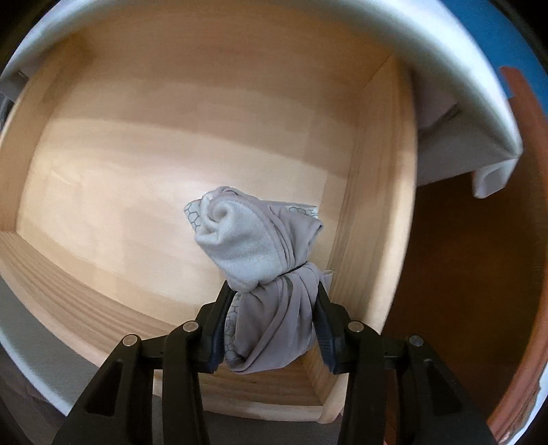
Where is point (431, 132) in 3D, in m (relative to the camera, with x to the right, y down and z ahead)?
(0.108, -0.067, 0.102)

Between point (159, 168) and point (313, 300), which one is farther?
point (159, 168)

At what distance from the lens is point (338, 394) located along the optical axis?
0.091 m

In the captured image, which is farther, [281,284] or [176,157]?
[176,157]

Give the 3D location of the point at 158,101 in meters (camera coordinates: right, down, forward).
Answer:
(-0.104, -0.119, 0.145)

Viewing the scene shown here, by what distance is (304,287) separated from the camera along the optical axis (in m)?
0.088

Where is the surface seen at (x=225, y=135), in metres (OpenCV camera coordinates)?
(-0.037, -0.076, 0.152)

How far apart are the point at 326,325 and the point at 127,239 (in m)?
0.155

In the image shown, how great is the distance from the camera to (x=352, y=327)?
0.069 meters

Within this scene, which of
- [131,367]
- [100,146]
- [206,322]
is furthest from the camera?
[100,146]

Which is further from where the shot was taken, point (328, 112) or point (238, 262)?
point (328, 112)

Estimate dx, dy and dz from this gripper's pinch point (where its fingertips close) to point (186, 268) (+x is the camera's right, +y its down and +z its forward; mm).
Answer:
(-65, -9, 17)

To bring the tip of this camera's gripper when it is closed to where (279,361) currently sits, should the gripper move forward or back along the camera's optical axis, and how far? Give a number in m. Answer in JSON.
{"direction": "back", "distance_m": 0.049}

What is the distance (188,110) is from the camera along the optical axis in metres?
0.148

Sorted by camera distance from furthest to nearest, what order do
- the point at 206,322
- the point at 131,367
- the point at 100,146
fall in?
the point at 100,146 → the point at 206,322 → the point at 131,367

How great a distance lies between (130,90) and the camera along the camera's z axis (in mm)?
140

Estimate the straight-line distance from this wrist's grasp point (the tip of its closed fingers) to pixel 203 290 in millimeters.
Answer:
56

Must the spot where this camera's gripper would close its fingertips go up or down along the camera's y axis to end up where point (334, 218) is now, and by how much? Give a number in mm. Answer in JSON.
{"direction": "up", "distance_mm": 47}

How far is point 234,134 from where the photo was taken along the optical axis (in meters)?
0.153

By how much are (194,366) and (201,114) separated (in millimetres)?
173

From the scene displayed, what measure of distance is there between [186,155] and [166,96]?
6.9 cm

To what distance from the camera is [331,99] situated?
0.164 meters

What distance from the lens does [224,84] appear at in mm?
152

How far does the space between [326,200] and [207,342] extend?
0.134 m

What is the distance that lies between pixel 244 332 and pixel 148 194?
129mm

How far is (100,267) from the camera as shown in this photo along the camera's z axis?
13.5cm
